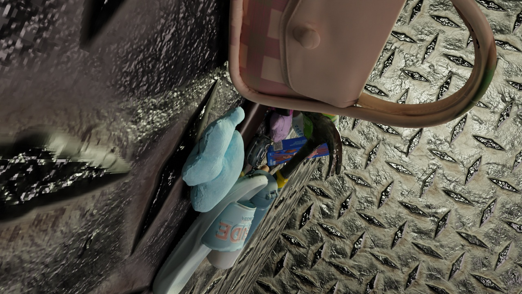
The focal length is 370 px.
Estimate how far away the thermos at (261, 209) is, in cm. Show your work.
Edge pixels: (268, 167), (214, 266)
Physical size across the view ≈ 21.1 cm
Size in the image = √((268 - 214)² + (266 - 167)²) = 113 px
Depth = focal length × physical size / size in the image = 370 × 21.1 / 113 = 69.1 cm
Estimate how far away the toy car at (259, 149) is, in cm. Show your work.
Edge pixels: (266, 135), (251, 165)
Physical size across the view ≈ 6.0 cm
Size in the image = √((266 - 251)² + (165 - 135)²) = 34 px
Depth = focal length × physical size / size in the image = 370 × 6.0 / 34 = 65.3 cm
